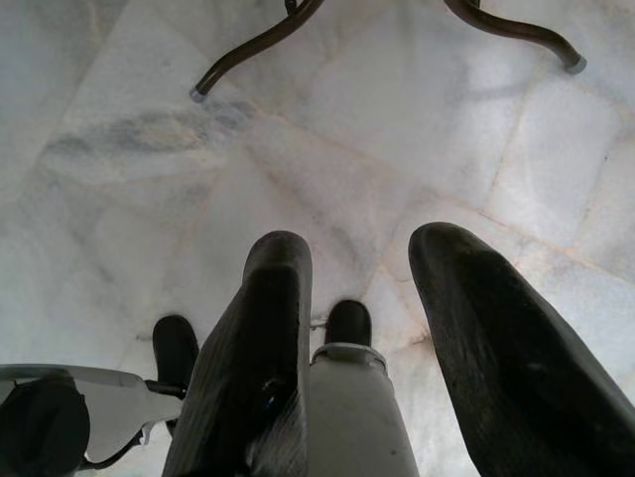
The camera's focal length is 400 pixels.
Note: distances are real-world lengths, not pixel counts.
1. Next, the distance between the spot at pixel (333, 284) and the spot at pixel (347, 83).
About 33.5 cm
2. Next, the distance between the spot at pixel (120, 262) and the spot at pixel (617, 113).
About 84.3 cm
3. Next, the distance between the spot at pixel (53, 203) and the spot at pixel (294, 181).
About 43.1 cm
4. From this vantage point, how far off is the spot at pixel (294, 181)?
About 66.7 cm
5. What is the depth value of the spot at pixel (120, 262)?
About 68.0 cm
